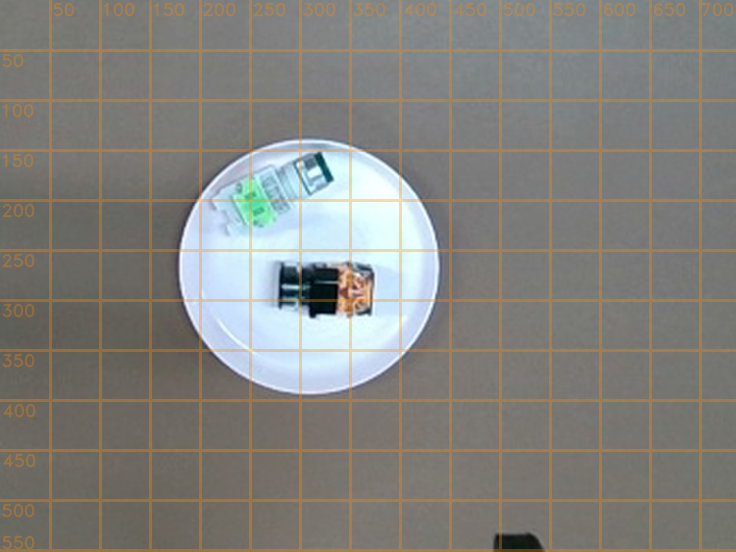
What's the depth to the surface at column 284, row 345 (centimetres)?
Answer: 62.2 cm.
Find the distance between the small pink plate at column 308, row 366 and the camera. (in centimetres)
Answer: 62.3 cm.
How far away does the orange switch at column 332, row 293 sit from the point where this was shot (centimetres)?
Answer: 58.8 cm.
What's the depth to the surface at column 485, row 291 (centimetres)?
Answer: 62.4 cm.
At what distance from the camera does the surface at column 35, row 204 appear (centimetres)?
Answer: 59.4 cm.
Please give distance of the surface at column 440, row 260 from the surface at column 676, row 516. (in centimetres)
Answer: 27.4 cm.
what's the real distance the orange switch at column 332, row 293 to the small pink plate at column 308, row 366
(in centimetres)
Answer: 6.8 cm.
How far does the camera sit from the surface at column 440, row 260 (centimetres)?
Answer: 61.8 cm.
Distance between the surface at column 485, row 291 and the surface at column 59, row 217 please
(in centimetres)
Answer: 31.7 cm.
